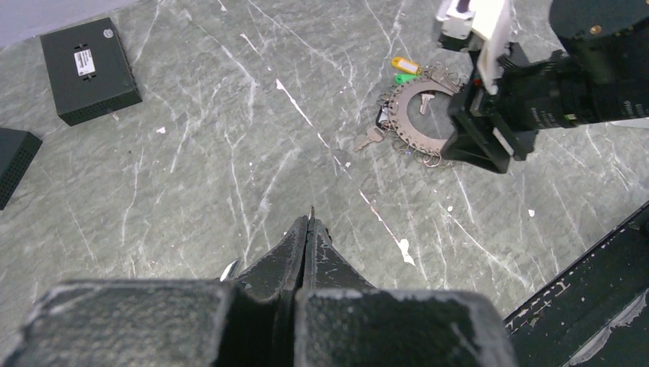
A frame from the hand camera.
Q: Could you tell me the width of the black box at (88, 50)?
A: It measures about 10.1 centimeters.
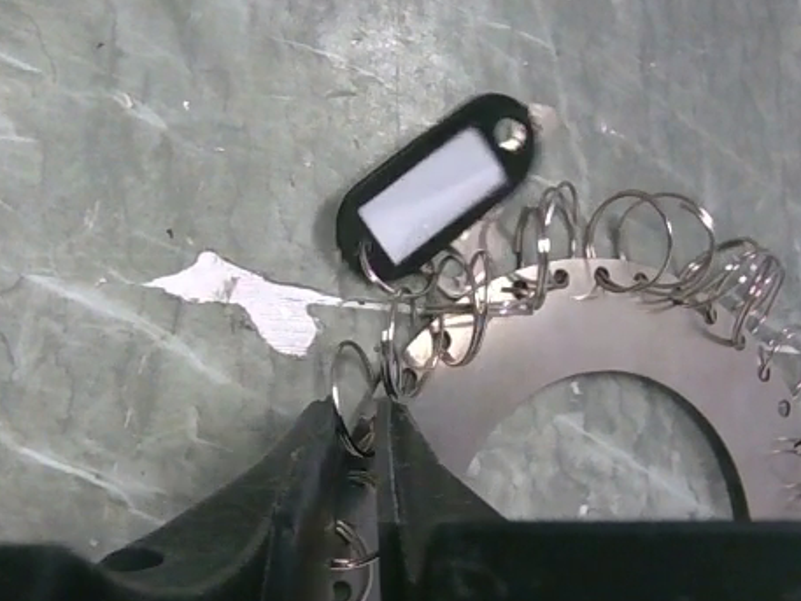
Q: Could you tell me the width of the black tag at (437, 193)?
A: It measures about 2.2 centimeters.
